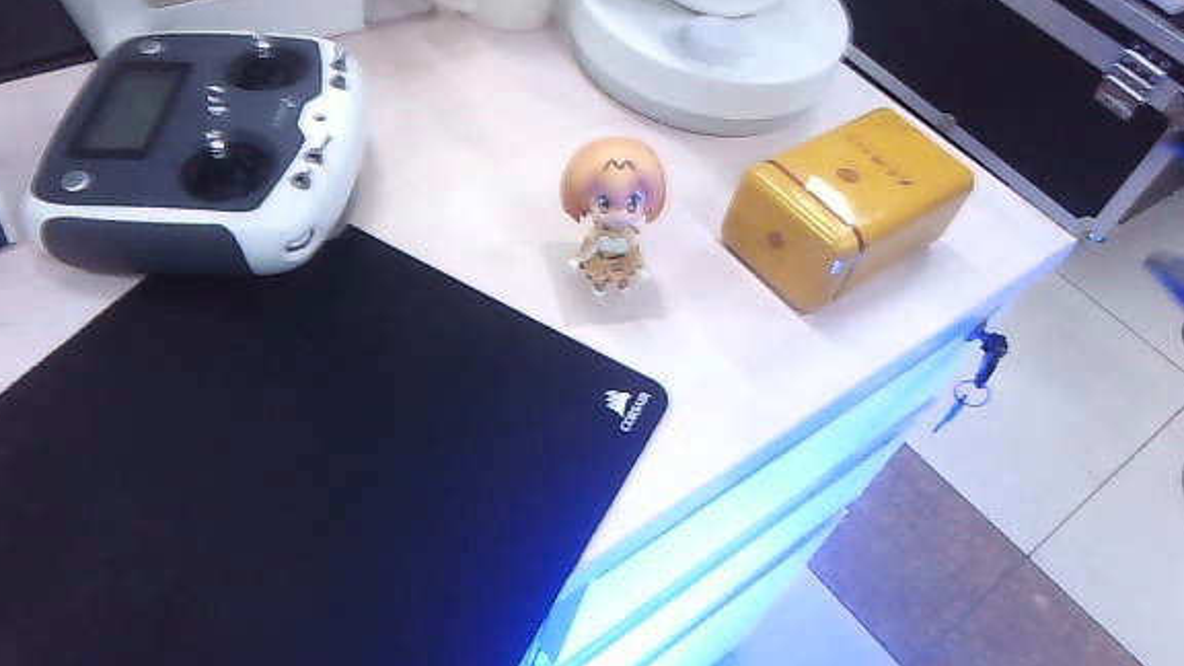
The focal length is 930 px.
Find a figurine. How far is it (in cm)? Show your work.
Position in the image: (615, 171)
Endpoints: (613, 138), (613, 284)
Apparent size = 284 − 138 = 146 px
Real size ≈ 8.0 cm
Depth = focal length × real size / apparent size = 930 × 8.0 / 146 = 51.0 cm
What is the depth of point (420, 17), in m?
0.688
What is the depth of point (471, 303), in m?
0.521
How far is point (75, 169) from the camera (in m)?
0.476
